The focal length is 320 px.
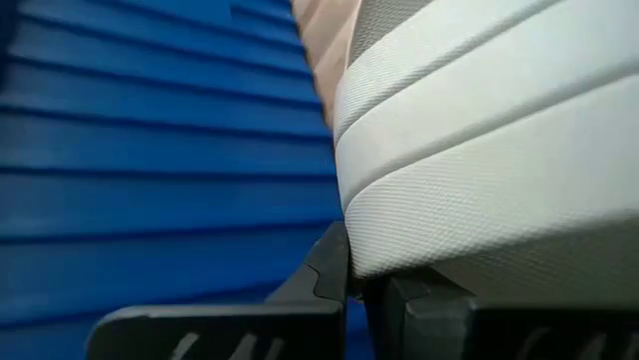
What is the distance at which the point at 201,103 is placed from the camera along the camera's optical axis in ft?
0.645

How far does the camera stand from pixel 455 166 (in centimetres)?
6.4

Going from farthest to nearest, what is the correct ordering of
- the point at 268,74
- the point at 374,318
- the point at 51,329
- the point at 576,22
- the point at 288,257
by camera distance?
the point at 268,74, the point at 288,257, the point at 51,329, the point at 374,318, the point at 576,22

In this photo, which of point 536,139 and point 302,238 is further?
point 302,238

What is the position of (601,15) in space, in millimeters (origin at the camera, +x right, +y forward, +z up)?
(43, 50, 26)

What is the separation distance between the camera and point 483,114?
0.200ft

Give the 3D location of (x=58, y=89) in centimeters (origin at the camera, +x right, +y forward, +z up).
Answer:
(-13.1, 15.7, 4.5)

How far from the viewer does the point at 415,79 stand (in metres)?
0.069

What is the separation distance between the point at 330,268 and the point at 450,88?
0.045m

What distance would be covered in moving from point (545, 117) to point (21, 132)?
19.0 centimetres

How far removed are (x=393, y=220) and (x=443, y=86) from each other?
0.098ft

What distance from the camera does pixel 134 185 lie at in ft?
0.494

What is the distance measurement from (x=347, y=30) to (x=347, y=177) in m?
0.182

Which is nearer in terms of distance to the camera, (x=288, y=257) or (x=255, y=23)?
(x=288, y=257)

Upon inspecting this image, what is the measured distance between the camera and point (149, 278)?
0.435ft

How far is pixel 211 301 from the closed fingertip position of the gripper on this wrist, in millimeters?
74

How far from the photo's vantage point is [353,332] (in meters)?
0.165

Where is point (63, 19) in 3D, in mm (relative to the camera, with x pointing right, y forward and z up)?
(-145, 177, 89)

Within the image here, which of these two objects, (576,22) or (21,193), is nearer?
(576,22)

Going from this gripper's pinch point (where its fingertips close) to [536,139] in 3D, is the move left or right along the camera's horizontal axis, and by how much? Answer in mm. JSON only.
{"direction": "right", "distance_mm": 26}

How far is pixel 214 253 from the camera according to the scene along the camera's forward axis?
15.1 cm

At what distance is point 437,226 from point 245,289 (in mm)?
110

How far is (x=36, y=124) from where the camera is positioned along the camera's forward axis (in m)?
0.144

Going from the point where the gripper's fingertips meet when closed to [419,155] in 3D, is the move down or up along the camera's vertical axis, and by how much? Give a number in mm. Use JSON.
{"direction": "up", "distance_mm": 24}

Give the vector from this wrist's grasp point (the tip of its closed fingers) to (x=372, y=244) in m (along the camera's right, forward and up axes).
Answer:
(0.001, -0.033, 0.003)

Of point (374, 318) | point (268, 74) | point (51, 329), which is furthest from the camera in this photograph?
point (268, 74)

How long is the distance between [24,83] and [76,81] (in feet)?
0.065
